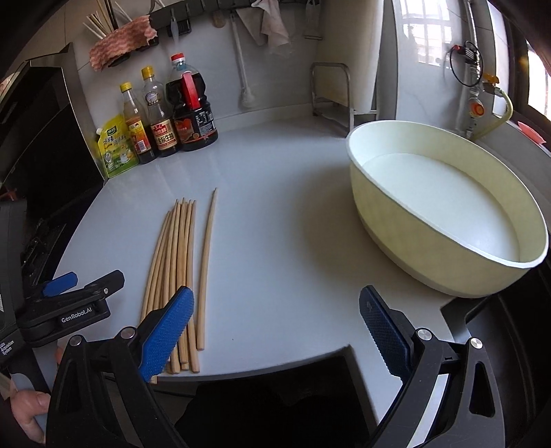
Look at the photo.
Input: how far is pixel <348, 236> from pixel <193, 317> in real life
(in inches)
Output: Straight line: 6.9 inches.
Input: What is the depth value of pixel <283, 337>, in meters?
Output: Pixel <283, 337> sits about 0.155 meters away.
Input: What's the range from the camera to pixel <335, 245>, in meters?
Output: 0.213 meters, roughly.
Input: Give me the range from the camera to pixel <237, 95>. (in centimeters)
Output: 48.4 centimeters or so.
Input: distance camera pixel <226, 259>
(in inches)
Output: I'd say 8.6 inches.
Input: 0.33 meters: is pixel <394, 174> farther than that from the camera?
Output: nope
